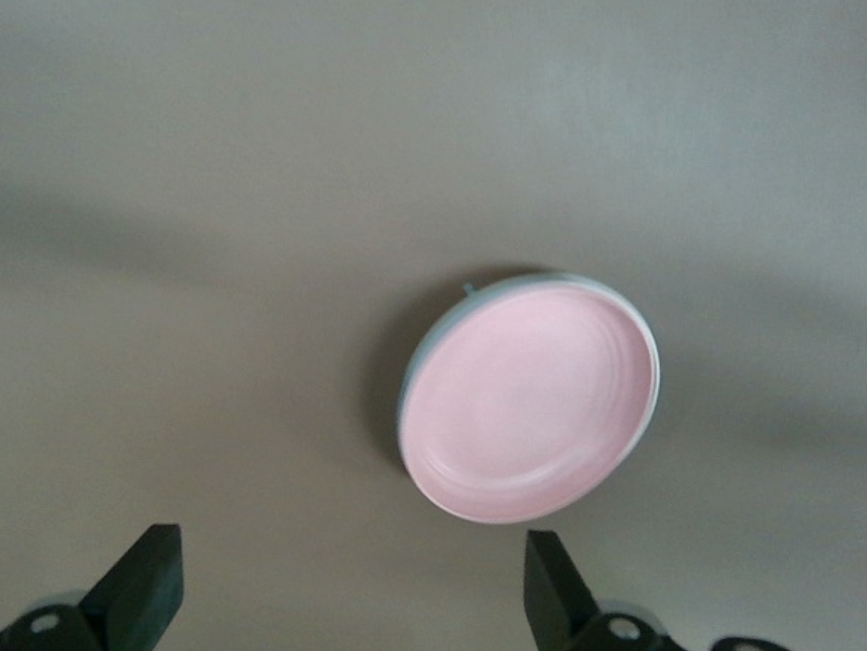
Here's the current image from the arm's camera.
My fingers need to get to the pastel pink plate near column 531, row 387. Left or right, up or down, forward or back, by how much each, in cm? Use a full sentence. -> In the end effector's own frame, reaching the pastel pink plate near column 531, row 387 takes a move of 11.4 centimeters to the right, 0.4 centimeters up and 26.9 centimeters forward.
